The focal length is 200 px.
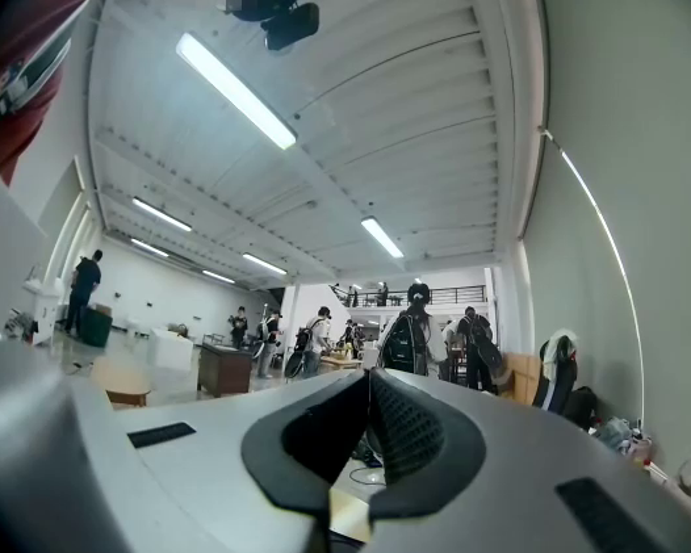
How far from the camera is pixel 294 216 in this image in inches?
134.78

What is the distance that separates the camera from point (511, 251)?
2334 mm

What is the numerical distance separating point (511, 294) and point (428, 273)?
1.989 metres

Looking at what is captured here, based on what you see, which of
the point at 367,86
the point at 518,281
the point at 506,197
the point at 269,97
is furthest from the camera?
the point at 518,281

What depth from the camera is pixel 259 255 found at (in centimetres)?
531.1

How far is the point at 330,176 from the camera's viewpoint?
243.7 centimetres

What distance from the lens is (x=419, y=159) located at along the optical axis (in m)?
1.943

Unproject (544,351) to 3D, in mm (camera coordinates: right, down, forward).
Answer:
(1278, 513, 870)

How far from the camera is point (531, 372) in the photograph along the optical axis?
138.4 cm

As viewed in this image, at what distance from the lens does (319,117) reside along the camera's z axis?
1.651m

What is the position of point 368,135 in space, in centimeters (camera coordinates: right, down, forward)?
(21.1, -147.8, 178.6)

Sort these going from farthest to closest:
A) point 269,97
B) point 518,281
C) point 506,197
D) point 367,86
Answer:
point 518,281
point 506,197
point 269,97
point 367,86

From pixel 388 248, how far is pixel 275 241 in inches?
99.18

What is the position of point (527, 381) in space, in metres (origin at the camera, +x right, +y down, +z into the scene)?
(1.896, 1.162, 1.447)

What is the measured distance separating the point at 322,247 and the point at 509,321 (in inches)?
156.73

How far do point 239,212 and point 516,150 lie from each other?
13.993 ft

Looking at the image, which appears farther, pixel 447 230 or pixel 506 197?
pixel 447 230

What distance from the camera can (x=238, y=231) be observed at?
420.7 cm

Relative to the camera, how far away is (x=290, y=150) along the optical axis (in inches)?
78.69

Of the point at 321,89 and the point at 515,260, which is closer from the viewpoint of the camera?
the point at 321,89

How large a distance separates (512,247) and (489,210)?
0.676m

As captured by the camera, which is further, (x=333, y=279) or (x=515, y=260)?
(x=333, y=279)

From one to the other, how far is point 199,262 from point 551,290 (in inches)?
321.99
